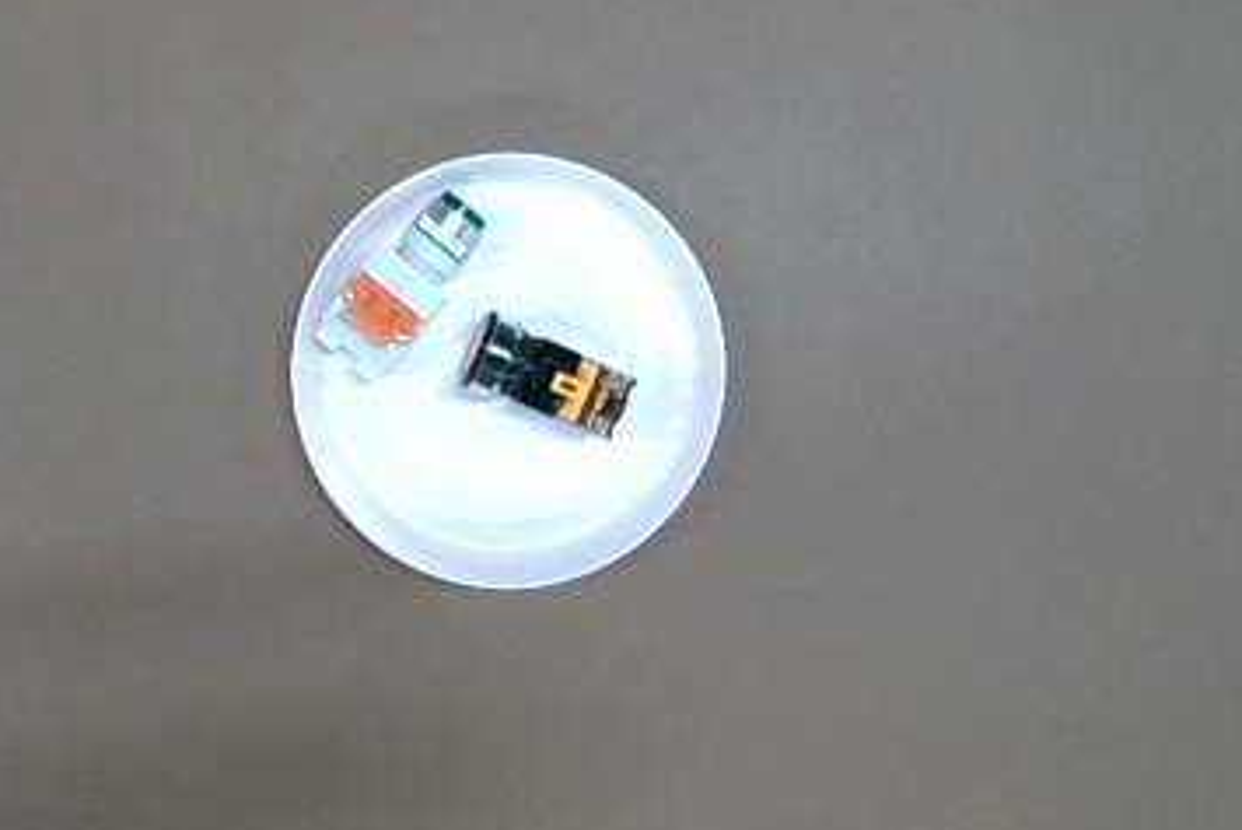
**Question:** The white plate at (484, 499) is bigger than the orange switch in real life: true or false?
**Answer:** true

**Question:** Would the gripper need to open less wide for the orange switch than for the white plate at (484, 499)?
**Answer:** yes

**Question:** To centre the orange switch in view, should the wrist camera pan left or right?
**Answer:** left

